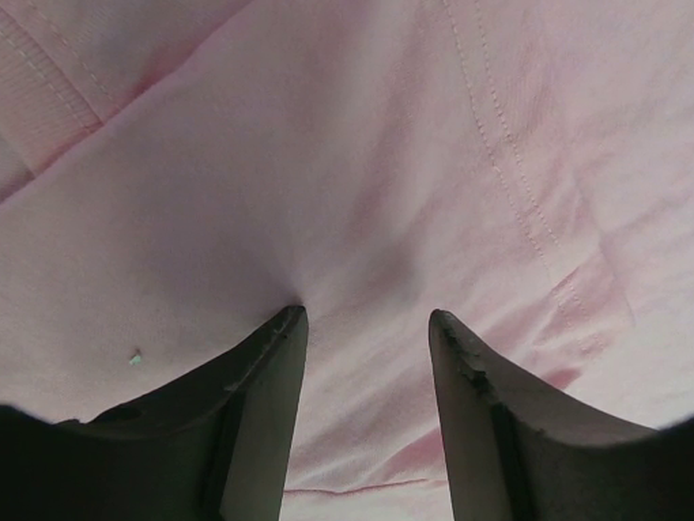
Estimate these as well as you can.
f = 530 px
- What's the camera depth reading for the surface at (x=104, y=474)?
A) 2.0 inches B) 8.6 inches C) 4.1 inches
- A
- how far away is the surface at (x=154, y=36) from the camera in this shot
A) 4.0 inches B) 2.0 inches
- A
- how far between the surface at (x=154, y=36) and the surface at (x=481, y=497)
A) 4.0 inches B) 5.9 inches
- A
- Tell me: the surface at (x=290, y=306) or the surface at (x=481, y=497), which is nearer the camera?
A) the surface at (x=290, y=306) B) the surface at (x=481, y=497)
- B
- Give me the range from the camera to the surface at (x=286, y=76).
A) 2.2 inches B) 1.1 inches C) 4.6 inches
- C
